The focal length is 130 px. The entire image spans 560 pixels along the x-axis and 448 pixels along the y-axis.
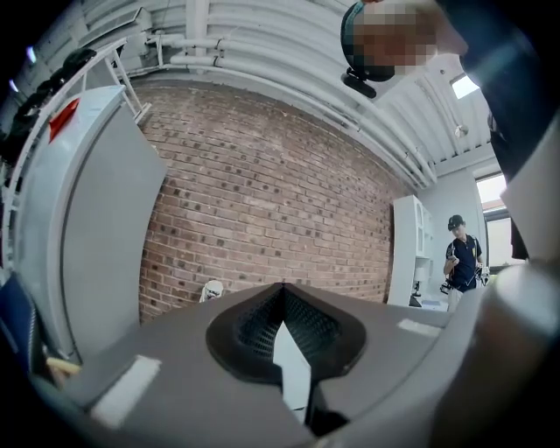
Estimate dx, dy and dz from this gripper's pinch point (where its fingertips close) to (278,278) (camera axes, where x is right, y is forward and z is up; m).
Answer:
(-0.025, 0.682, -0.301)

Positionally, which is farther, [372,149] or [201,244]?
[372,149]

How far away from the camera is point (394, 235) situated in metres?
1.29

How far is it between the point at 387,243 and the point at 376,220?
31.6 cm

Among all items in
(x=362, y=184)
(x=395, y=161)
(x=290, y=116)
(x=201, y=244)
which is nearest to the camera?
(x=201, y=244)

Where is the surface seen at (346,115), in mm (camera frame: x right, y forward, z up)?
(637, 1012, 1035)

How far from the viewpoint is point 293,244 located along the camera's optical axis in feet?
2.80

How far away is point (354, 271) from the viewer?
1.01 meters

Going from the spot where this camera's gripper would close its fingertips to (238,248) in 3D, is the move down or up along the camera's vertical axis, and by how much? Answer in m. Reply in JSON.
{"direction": "down", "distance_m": 0.097}

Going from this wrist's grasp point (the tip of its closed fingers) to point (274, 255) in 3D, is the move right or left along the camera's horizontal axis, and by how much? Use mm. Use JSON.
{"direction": "left", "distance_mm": 52}

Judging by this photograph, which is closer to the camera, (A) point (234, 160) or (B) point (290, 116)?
(A) point (234, 160)

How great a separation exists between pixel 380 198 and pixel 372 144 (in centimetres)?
66.6

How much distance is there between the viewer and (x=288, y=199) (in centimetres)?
88.2

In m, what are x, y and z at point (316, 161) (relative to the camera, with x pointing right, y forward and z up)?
(0.283, 1.010, 0.494)

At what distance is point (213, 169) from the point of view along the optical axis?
0.74 meters

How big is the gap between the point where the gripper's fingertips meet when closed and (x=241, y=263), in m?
0.69

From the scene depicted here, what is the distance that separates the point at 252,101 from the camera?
896 mm

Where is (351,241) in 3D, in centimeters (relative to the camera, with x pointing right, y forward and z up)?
(58.0, 102.6, -16.6)

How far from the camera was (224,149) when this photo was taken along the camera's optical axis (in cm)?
77.7

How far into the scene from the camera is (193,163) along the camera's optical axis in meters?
0.70

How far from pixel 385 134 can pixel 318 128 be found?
2.537ft

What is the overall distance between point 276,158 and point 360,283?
4.053ft

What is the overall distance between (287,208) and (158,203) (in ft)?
2.63

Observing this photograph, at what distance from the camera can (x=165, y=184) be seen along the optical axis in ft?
2.08

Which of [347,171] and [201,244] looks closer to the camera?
[201,244]

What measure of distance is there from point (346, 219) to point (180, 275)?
1230mm

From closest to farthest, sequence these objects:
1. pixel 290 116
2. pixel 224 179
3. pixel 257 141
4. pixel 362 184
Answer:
pixel 224 179, pixel 257 141, pixel 290 116, pixel 362 184
